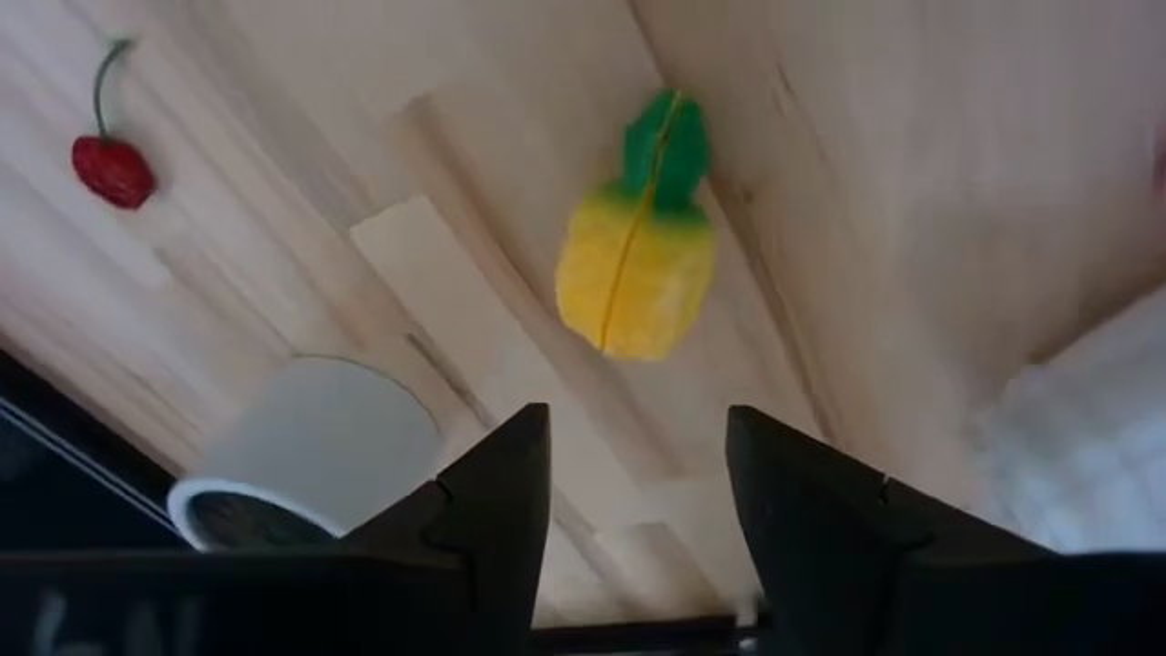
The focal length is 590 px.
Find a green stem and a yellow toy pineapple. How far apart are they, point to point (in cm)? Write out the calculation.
Green stem: at (122, 44), depth ≈ 19.9 cm
Yellow toy pineapple: at (633, 274), depth ≈ 17.1 cm
Difference in the image plane ≈ 19.0 cm
Depth difference = 19.9 − 17.1 = 2.8 cm
Total distance = √(difference in the image plane² + depth difference²) = √(19.0² + 2.8²) = 19.2 cm
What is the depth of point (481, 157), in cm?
20.1
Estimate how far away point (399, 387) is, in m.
0.282
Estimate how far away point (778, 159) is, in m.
0.183
